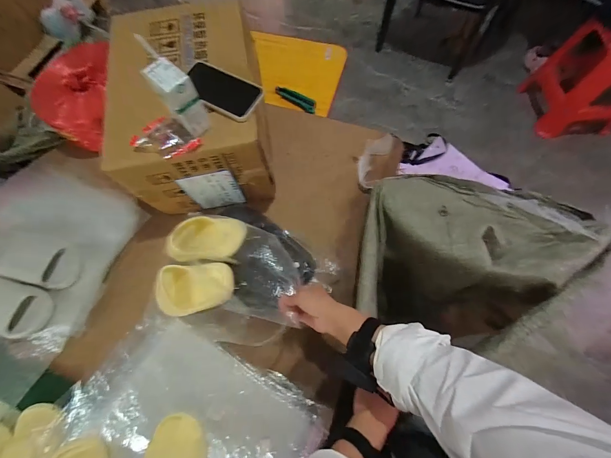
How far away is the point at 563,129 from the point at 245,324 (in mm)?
1607

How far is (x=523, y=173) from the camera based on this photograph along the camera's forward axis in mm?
1488

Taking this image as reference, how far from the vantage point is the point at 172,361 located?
57.7 cm

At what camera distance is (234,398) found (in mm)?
561

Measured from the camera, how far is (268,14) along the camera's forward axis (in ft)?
6.44

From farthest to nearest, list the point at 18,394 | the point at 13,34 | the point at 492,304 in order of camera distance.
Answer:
the point at 13,34 → the point at 492,304 → the point at 18,394

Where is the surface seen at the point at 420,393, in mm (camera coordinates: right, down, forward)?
(131, 188, 321)

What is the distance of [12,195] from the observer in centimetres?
69.6

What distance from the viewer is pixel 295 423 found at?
53.8 cm

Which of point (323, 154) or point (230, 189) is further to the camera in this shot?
point (323, 154)

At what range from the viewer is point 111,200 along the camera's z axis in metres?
0.69

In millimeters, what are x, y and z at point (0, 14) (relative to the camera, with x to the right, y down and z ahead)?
(-1470, -1032, 1357)

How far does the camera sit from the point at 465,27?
143.4cm

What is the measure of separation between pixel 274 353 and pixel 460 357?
0.38 m

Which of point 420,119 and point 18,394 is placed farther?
point 420,119

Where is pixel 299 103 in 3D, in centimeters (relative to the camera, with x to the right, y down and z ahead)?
(-1.7, -35.4, 79.5)

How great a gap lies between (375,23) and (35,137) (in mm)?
1844

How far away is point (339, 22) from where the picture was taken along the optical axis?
5.743 ft

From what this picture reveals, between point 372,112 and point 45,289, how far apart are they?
1.66m

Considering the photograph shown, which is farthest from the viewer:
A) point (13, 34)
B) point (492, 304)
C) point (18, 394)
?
point (13, 34)

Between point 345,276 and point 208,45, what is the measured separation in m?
0.56

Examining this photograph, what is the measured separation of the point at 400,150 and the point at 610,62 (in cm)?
102.9

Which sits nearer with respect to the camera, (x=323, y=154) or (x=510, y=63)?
(x=323, y=154)
